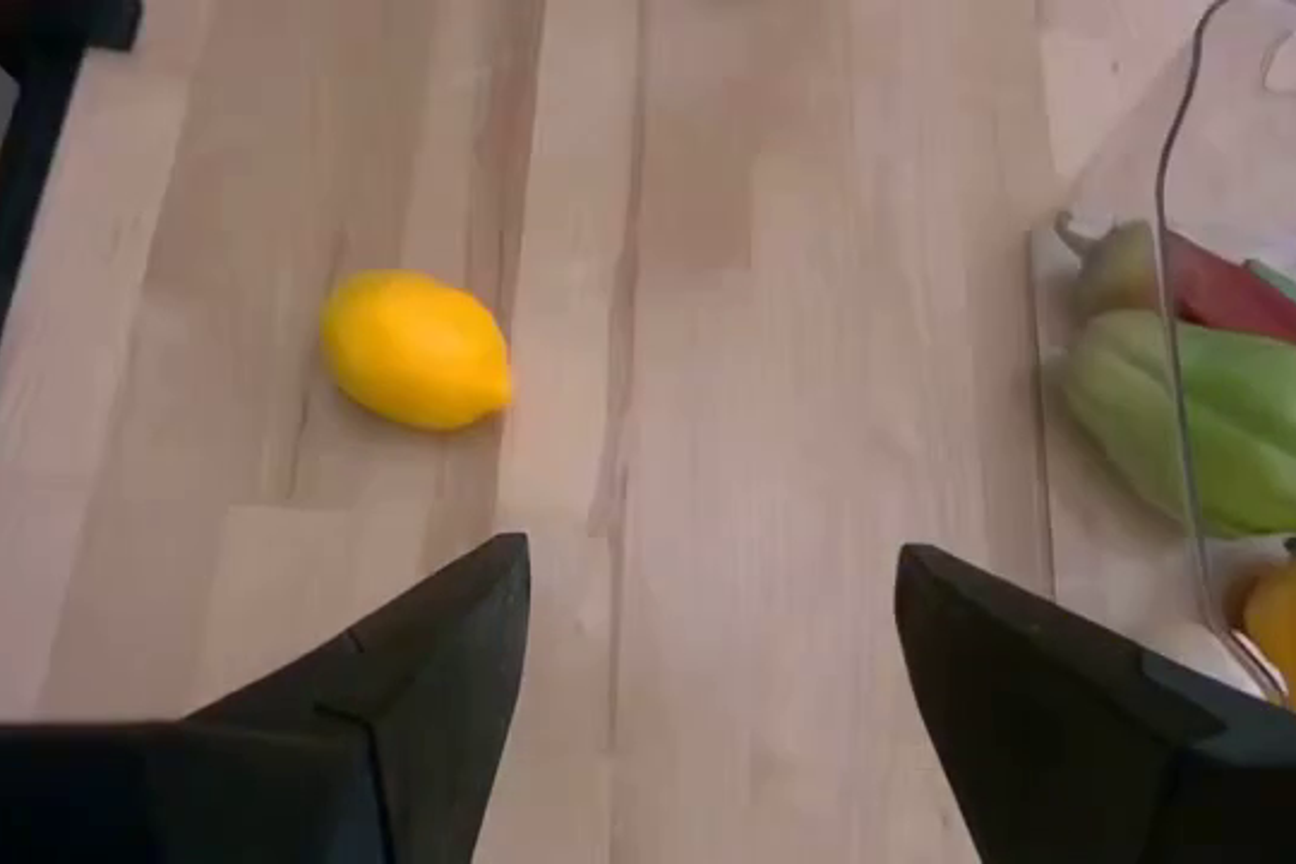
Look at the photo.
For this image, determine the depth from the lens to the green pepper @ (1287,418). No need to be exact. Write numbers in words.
twenty-five centimetres

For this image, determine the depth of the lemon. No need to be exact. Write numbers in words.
twenty-five centimetres

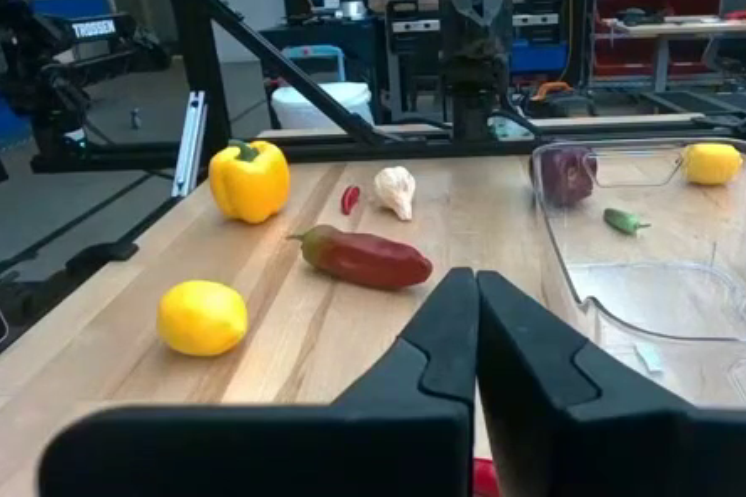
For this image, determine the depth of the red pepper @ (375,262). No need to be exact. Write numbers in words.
forty-four centimetres

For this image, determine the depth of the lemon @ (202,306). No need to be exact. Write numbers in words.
thirty-six centimetres

